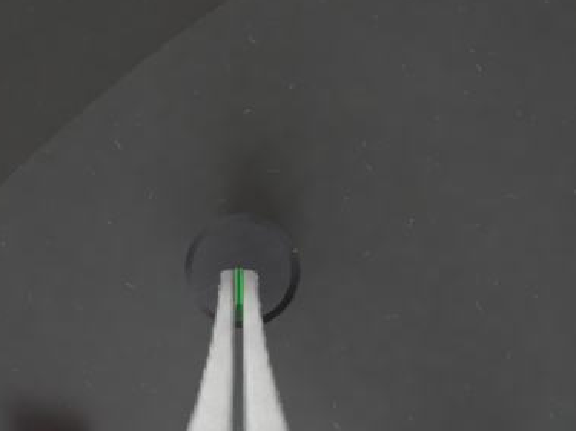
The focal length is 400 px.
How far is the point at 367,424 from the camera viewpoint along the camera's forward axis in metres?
0.297

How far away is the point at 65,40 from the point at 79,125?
1.318 metres

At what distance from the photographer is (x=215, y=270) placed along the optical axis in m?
0.177

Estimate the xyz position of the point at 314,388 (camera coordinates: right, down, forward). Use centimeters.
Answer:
(2.3, 13.7, 30.0)

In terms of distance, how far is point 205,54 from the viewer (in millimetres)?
330

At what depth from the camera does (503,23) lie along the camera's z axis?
33.7 centimetres

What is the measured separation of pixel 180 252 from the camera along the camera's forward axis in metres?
0.311

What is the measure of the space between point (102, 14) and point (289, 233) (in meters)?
1.450

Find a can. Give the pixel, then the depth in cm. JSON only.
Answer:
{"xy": [246, 252], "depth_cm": 17.8}

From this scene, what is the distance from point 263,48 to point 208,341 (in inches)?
9.88

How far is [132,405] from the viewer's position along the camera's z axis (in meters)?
0.296

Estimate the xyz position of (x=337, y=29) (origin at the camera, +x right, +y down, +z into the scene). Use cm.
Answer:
(4.7, -16.5, 33.4)

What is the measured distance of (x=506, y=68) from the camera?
332 millimetres

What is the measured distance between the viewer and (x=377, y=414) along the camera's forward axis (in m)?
0.298

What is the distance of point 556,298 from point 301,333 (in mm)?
234
